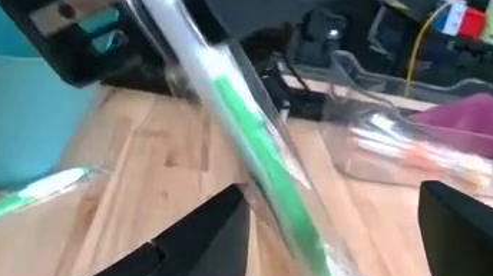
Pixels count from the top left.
1. How far off is the toothbrush at (262, 168) from whoever took this picture?
9.6cm
2. Up or down, in the image from the gripper's camera, to point the fingers at the toothbrush at (262, 168)?
Up
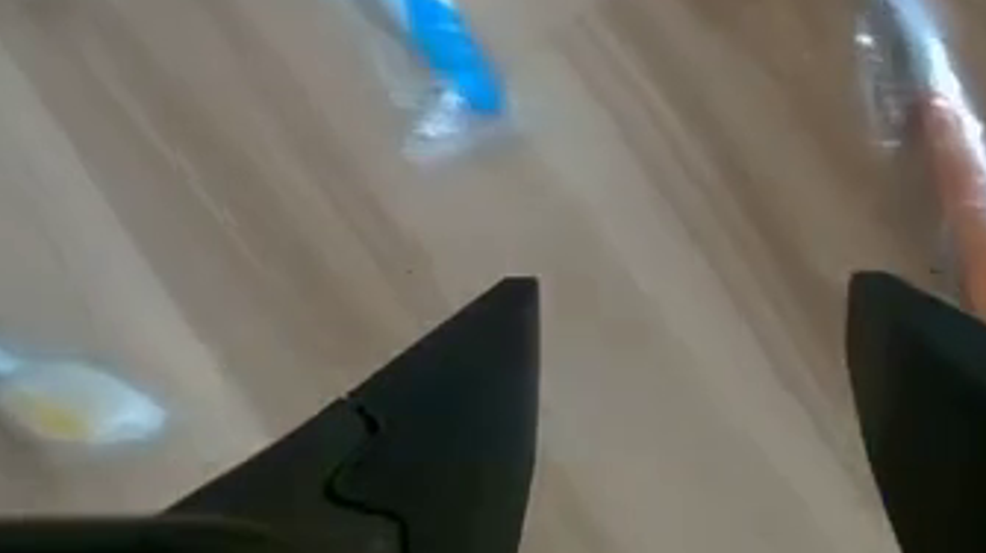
3. How far off is the orange-handled brush at (931, 101) from whoever took this picture?
19.8cm
